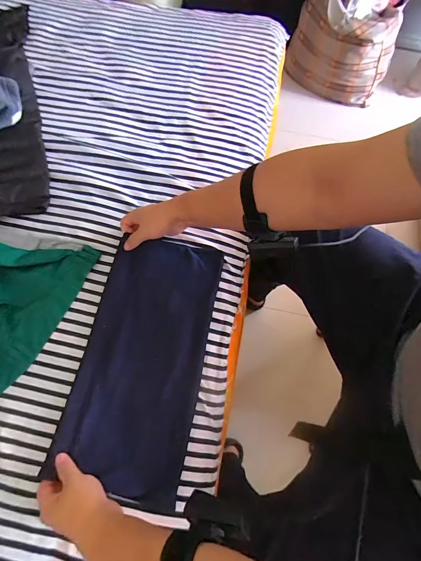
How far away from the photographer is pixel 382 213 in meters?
0.30

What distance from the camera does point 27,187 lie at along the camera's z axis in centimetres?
59.0

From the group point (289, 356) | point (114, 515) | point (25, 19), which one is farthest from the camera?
point (289, 356)

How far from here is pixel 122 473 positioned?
460 millimetres

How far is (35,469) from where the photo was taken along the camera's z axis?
0.47 m

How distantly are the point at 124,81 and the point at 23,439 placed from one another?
759 mm

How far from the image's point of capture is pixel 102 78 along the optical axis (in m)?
0.69

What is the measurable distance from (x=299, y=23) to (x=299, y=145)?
0.46m

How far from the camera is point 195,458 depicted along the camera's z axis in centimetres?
47.6

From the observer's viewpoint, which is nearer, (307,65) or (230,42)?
(230,42)

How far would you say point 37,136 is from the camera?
24.90 inches

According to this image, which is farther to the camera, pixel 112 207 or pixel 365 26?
pixel 365 26

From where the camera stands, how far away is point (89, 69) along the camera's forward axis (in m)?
0.69

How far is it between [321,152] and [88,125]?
55.6 cm

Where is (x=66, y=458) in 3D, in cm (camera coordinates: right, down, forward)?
(-20.8, 25.5, 44.9)

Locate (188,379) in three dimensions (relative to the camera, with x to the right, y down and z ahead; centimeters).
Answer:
(-3.6, 16.3, 50.4)

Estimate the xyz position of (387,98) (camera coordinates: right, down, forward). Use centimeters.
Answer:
(80.4, -82.7, 129.9)

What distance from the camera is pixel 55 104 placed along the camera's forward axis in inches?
26.64

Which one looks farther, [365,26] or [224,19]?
[365,26]

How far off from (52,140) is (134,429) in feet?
1.96

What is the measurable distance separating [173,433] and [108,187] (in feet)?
1.55

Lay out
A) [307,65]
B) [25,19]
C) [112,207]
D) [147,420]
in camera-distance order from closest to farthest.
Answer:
1. [147,420]
2. [112,207]
3. [25,19]
4. [307,65]

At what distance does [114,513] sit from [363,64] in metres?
1.58
